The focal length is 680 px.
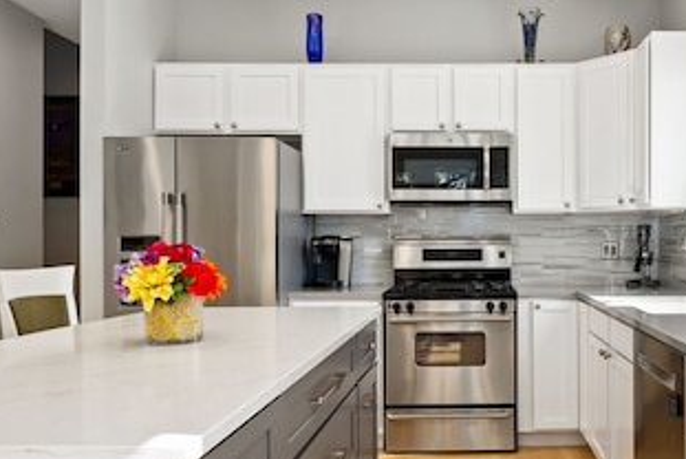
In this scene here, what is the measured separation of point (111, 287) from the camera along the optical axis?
3.95 meters

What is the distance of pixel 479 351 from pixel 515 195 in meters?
0.96

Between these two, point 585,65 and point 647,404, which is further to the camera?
point 585,65

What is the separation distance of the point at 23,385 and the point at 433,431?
2700 millimetres

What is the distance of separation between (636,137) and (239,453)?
2942 mm

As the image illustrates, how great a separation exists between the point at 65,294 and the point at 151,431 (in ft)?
6.40

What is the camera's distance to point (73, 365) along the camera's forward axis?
5.47 feet

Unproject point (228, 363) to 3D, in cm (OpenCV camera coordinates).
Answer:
(-25, 31, 163)

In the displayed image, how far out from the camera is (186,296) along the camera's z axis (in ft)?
6.43

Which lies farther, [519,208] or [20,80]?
[20,80]

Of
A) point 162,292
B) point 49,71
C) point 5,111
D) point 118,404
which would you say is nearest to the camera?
point 118,404

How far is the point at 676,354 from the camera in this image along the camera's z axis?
1.82 m

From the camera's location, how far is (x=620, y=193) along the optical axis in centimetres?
357

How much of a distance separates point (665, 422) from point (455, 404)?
1.89 metres

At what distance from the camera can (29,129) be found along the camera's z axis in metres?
5.40

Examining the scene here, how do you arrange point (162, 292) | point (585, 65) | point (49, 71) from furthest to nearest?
point (49, 71) → point (585, 65) → point (162, 292)

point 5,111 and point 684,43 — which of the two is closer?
point 684,43

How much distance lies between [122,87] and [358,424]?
255 centimetres

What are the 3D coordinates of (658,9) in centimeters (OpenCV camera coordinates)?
(203, -142, 416)

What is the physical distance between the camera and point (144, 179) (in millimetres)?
3892

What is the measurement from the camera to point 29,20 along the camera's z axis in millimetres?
5429

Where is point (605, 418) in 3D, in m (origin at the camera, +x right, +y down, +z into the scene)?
(1.21, 0.88, 2.97)

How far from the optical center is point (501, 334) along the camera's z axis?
372cm
